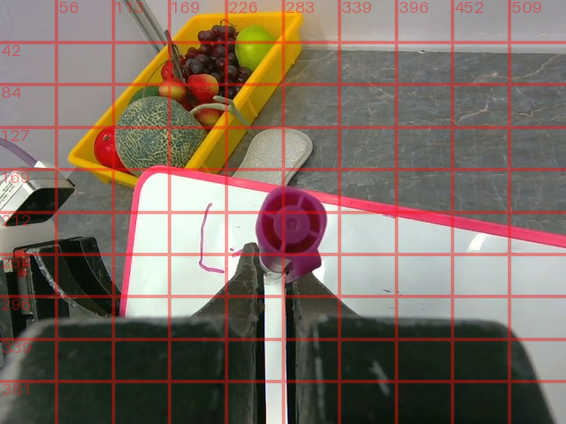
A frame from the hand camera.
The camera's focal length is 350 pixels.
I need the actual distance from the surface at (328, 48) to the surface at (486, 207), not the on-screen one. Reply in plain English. Estimated: 378 mm.
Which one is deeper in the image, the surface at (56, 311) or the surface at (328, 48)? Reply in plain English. Looks like the surface at (328, 48).
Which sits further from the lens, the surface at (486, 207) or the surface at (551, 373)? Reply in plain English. The surface at (486, 207) is further away.
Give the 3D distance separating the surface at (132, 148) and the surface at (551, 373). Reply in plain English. They're about 430 mm apart.
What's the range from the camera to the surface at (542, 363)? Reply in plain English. Estimated at 156 mm.
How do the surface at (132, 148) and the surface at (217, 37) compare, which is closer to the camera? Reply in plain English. Going with the surface at (132, 148).
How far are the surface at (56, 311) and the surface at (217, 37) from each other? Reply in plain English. approx 498 mm
